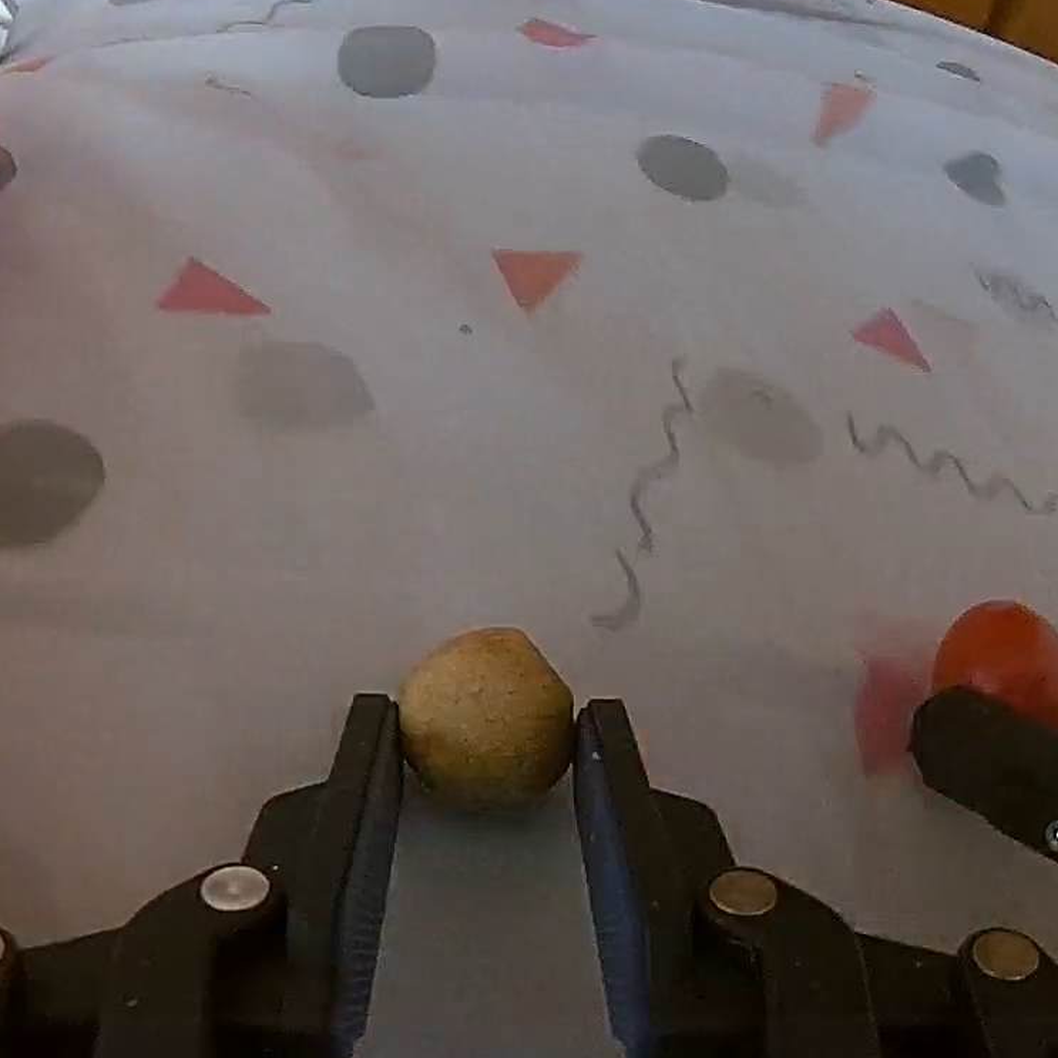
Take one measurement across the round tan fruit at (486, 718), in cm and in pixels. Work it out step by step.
True size ~ 2.5 cm
Endpoints: (477, 630), (496, 812)
Apparent size = sqrt((496 - 477)**2 + (812 - 630)**2) = 183 px
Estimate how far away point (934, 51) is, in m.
0.377
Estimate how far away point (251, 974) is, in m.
0.068
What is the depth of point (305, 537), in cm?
14.9
